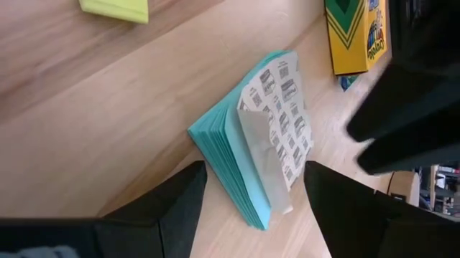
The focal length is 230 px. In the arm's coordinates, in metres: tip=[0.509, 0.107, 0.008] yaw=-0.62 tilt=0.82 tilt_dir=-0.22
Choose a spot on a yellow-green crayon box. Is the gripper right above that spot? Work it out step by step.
Yellow-green crayon box: at (356, 36)
Going straight down, the gripper lands at: (243, 167)
Offset right in the picture ≈ 0.120 m
Offset up in the picture ≈ 0.088 m
Picture right, in the arm's axes = (cos(yaw), sin(yaw)) = (cos(-0.62), sin(-0.62)) = (0.814, -0.581)
Picture up, in the arm's axes = (-sin(yaw), cos(yaw)) = (0.581, 0.814)
Move = offset right * picture right + offset up * picture up = 0.120 * (0.814, -0.581) + 0.088 * (0.581, 0.814) = (0.149, 0.002) m
Target = tip + move = (0.509, 0.107) + (0.149, 0.002) = (0.658, 0.109) m
Distance to move = sqrt(0.149^2 + 0.002^2) = 0.149 m
Lined up (within 0.02 m)? 0.149 >= 0.02, so no
